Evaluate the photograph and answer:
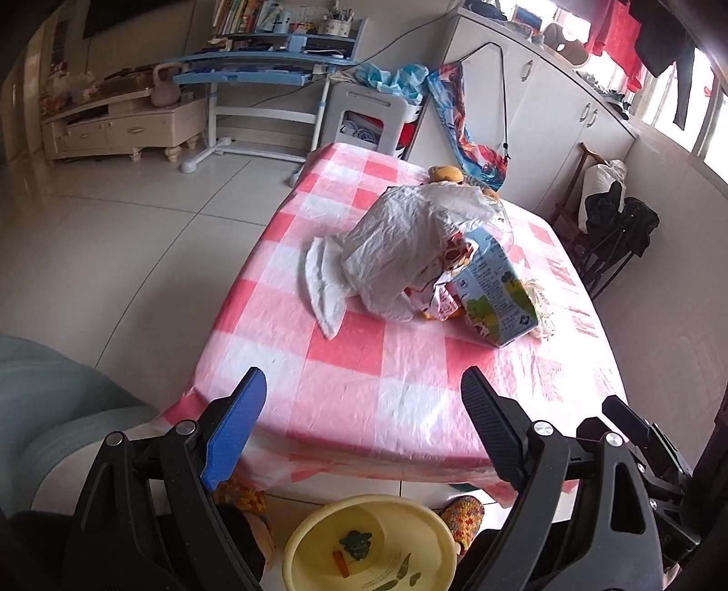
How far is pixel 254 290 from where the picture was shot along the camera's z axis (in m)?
0.216

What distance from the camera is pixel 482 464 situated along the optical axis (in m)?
0.173

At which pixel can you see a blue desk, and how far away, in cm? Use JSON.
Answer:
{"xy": [255, 73], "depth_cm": 68.1}

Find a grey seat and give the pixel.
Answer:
(49, 409)

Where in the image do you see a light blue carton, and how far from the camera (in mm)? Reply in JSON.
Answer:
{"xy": [493, 296], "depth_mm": 235}

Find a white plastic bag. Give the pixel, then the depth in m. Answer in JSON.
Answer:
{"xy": [401, 245], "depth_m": 0.230}

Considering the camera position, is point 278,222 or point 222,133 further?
point 222,133

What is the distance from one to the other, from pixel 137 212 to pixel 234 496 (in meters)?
1.065

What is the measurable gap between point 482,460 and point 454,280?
16.0 centimetres

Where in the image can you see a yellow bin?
(368, 546)

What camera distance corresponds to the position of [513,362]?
240mm

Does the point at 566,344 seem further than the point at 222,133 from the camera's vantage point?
No

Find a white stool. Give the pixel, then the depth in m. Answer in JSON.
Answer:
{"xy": [368, 118], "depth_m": 1.047}

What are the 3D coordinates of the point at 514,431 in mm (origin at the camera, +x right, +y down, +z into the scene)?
(46, 40, 68)

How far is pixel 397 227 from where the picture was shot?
0.234 meters

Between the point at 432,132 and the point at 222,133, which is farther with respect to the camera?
the point at 222,133

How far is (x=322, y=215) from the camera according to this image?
1.012ft

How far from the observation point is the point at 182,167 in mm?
1029

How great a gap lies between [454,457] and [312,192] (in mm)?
324

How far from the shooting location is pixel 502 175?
1131mm

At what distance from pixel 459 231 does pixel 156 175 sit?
142.6cm

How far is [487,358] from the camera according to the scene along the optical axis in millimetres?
236

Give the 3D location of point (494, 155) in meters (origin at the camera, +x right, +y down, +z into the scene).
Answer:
(0.612, -0.653, 1.081)
